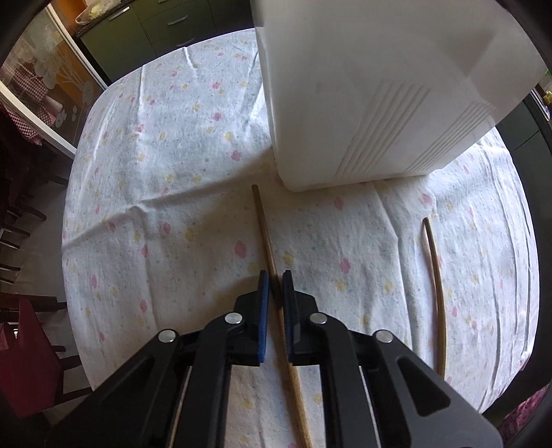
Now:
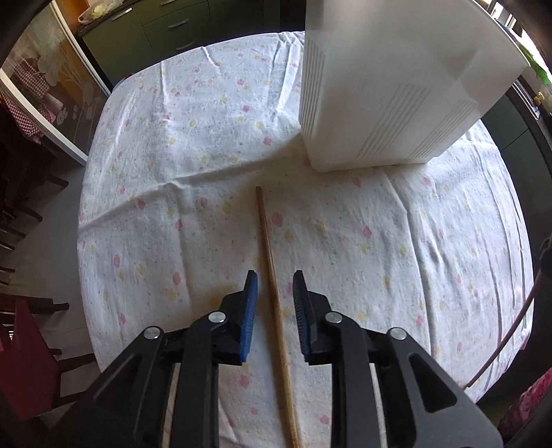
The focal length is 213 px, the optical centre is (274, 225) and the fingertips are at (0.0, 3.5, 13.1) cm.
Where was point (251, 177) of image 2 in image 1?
[216, 200]
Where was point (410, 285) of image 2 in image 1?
[394, 323]
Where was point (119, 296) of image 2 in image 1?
[98, 315]
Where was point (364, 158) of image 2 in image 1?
[347, 174]
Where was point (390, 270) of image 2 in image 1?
[371, 308]
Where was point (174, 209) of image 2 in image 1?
[141, 233]
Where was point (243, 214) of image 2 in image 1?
[205, 242]
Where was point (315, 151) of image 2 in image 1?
[282, 168]
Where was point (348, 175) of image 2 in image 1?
[329, 195]
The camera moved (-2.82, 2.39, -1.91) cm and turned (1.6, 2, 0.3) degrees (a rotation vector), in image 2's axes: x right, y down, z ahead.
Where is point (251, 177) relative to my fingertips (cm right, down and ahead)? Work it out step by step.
In image 1: (216, 200)
Lens distortion: small
With the camera's turn undone = (216, 200) rotated by (-1.6, -2, -0.3) degrees = (208, 206)
Parallax in x = 208 - 251 = -43 px
Pixels from centre = 208 - 274 = -66 px
Depth = (focal length * move right - pixels from centre * move ahead) / parallax = (213 * (-2.82) - (-66) * (-1.91)) / (-43) = (-600.66 - 126.06) / (-43) = -726.72 / (-43) = 16.9 cm
Right of the camera = (x - centre x) * depth / focal length = (251 - 274) * 16.9 / 213 = -1.8 cm
Down from the camera = (y - centre y) * depth / focal length = (177 - 225) * 16.9 / 213 = -3.8 cm
Offset = (right, down, depth) - fingertips = (-1.8, -3.8, 16.9) - (0.0, 3.5, 13.1) = (-1.8, -7.3, 3.8) cm
Between the fingers? no
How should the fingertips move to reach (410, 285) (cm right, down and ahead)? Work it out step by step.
In image 1: (394, 323)
Lens distortion: too large to triangulate
Estimated depth ≈ 13.9 cm
Right of the camera ≈ 10.8 cm
Down from the camera ≈ 4.7 cm
Offset = (right, down, depth) - fingertips = (10.8, 4.7, 13.9) - (0.0, 3.5, 13.1) = (10.8, 1.2, 0.8) cm
Between the fingers? no
